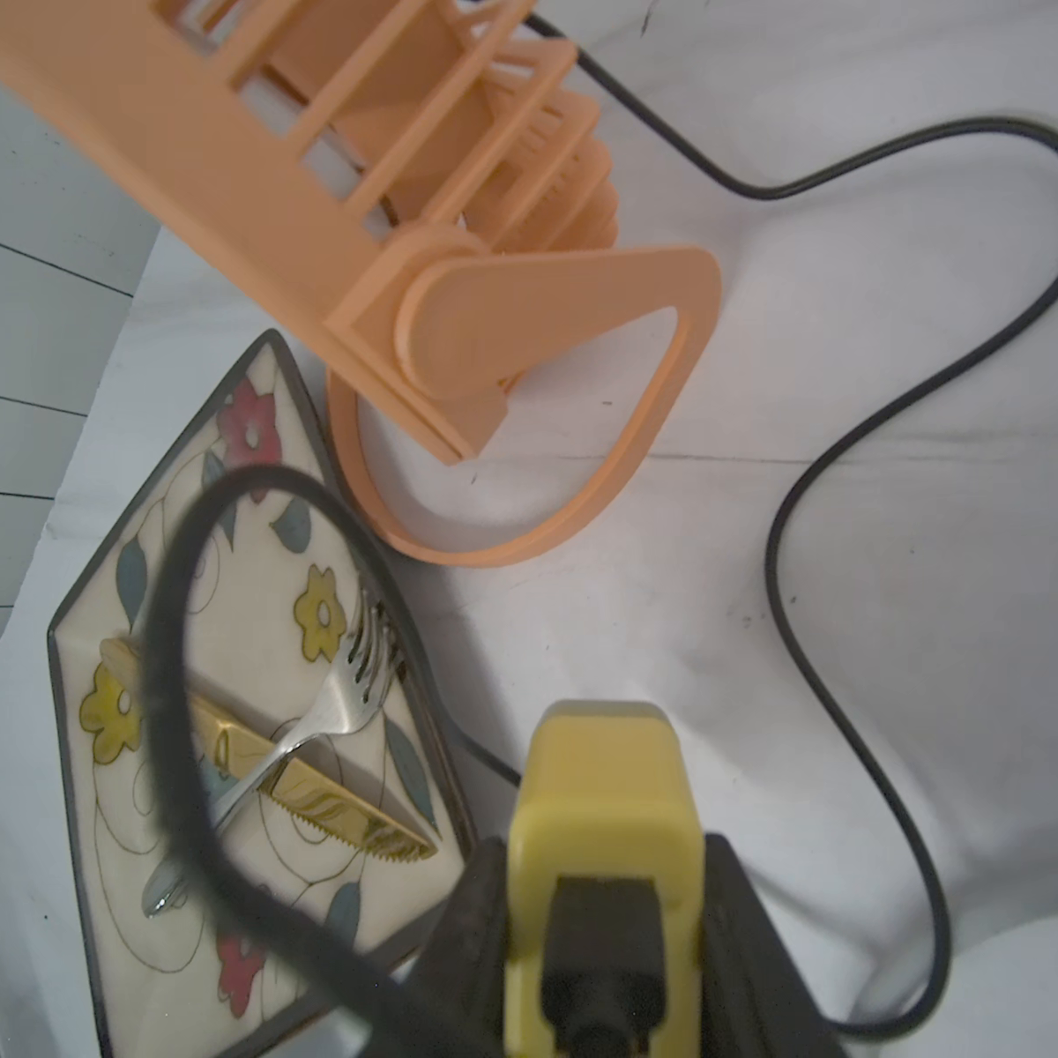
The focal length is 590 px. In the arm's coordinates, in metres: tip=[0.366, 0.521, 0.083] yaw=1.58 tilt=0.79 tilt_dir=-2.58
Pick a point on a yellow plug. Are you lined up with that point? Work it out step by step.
Yellow plug: pixel (605, 808)
Where the gripper would land if it went straight down: (725, 792)
Error right in the picture ≈ 0.010 m, ignoring height (the point only appears left of the landing spot because of the viewpoint)
Error up in the picture ≈ 0.014 m, ignoring height (the point only appears below the landing spot because of the viewpoint)
Picture right, in the arm's axes = (cos(yaw), sin(yaw)) = (cos(1.58), sin(1.58)) = (-0.009, 1.000)
Picture up, in the arm's axes = (-sin(yaw), cos(yaw)) = (-1.000, -0.009)
Move = error right × picture right + error up × picture up = 0.010 × (-0.009, 1.000) + 0.014 × (-1.000, -0.009) = (-0.014, 0.010) m
Goal = tip + move = (0.366, 0.521) + (-0.014, 0.010) = (0.352, 0.531) m
Length of the move = √((-0.014)² + 0.010²) = 0.017 m
Lined up (within 0.02 m)? 0.017 < 0.02, so yes
